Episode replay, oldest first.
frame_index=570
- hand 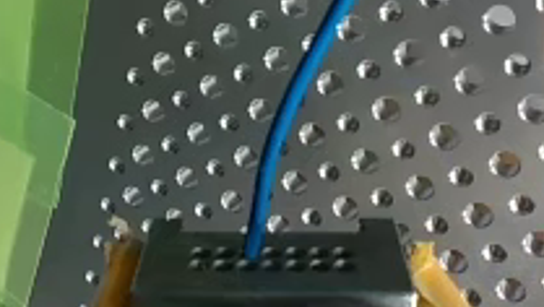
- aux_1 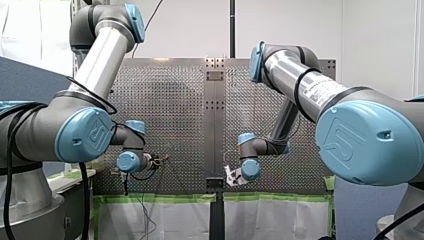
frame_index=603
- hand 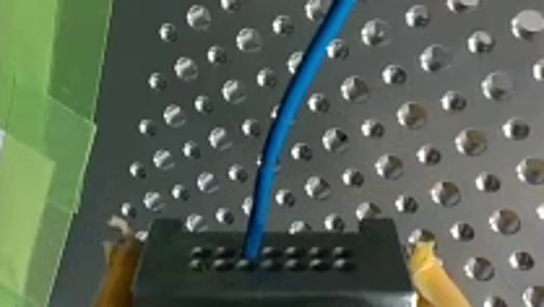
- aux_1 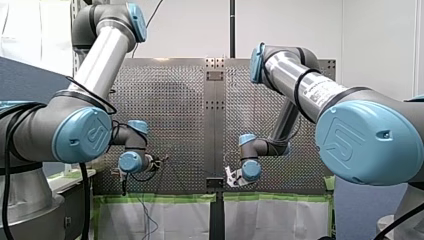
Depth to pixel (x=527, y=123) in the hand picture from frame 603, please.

23.6 centimetres

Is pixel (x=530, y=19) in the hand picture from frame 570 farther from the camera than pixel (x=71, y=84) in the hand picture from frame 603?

Nope

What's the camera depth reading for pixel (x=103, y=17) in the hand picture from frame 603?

28.6 centimetres

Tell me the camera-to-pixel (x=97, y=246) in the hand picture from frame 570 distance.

32.9 centimetres

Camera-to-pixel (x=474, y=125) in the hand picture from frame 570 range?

24.2 centimetres

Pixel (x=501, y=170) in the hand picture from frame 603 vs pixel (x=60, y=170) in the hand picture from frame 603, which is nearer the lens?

Pixel (x=501, y=170) in the hand picture from frame 603

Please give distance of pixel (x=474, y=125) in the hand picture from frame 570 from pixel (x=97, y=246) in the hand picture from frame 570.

16.8 centimetres

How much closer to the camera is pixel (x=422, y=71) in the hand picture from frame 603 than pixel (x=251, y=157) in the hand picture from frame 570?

3.9 centimetres

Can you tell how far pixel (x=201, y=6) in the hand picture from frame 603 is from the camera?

26.7 centimetres

